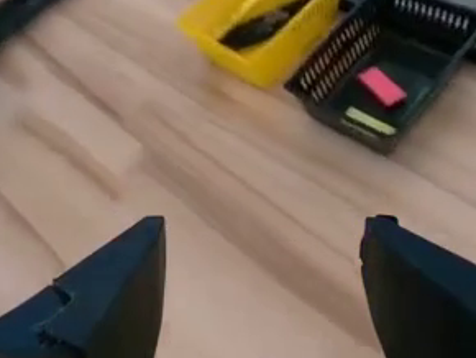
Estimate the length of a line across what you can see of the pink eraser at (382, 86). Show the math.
True size ≈ 4.4 cm
Endpoints: (366, 70), (398, 101)
Size in pixels = √((398 - 366)² + (101 - 70)²) = 45 px
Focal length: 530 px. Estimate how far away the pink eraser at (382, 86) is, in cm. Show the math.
Distance = focal length × true size / size in pixels = 530 × 4.4 / 45 = 51.8 cm
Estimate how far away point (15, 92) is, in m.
0.66
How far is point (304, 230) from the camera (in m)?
0.45
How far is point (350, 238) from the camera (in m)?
0.43
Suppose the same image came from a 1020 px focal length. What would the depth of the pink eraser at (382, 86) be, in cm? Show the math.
Distance = focal length × true size / size in pixels = 1020 × 4.4 / 45 = 99.7 cm
